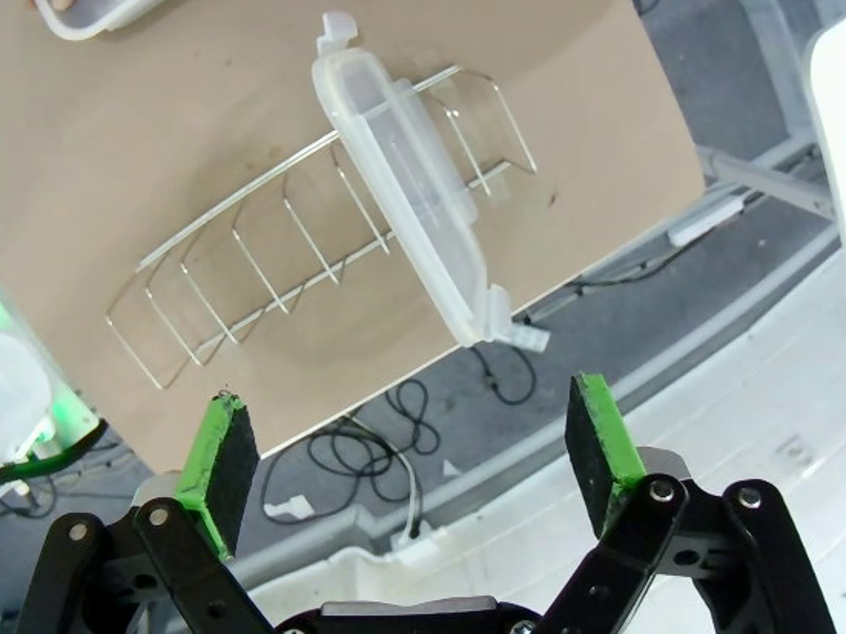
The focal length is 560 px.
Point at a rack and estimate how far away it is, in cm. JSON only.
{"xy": [481, 131], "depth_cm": 41.4}
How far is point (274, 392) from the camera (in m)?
0.457
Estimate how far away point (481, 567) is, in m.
1.408
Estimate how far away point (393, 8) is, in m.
0.385
